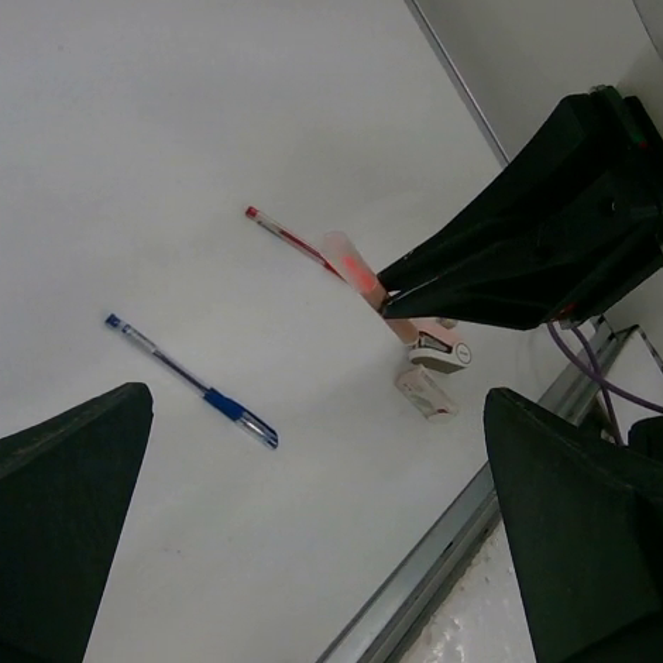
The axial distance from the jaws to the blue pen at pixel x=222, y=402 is 0.13 meters.
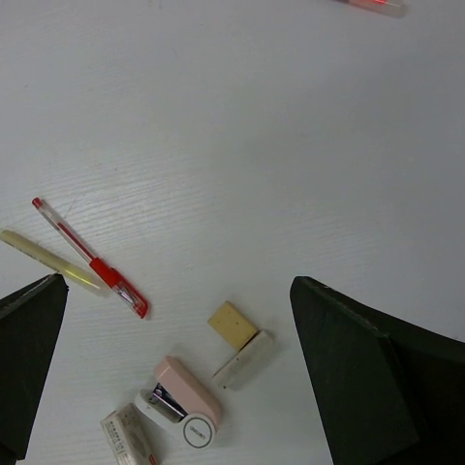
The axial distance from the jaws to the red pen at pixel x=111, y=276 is 0.10 meters.
